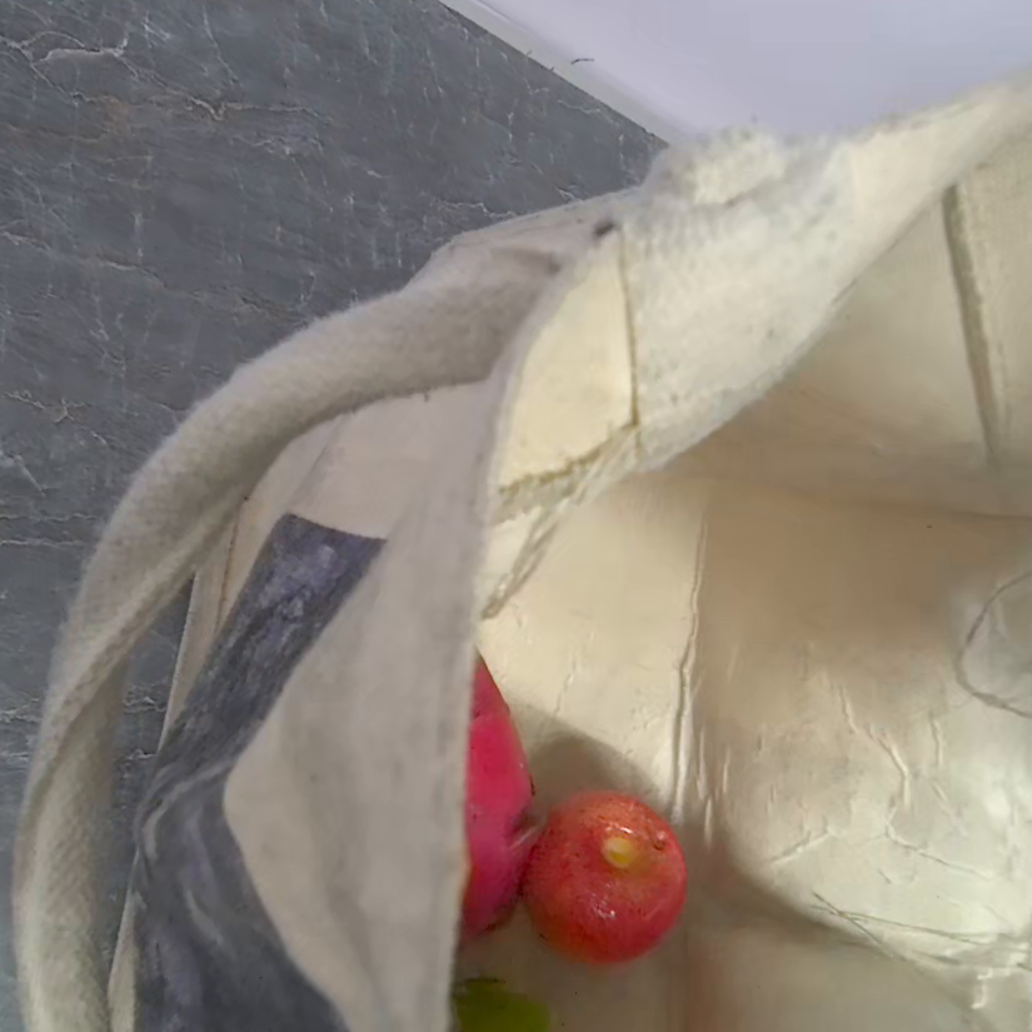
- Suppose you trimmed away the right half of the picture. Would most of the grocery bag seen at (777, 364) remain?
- no
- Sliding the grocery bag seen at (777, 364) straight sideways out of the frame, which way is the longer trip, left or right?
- left
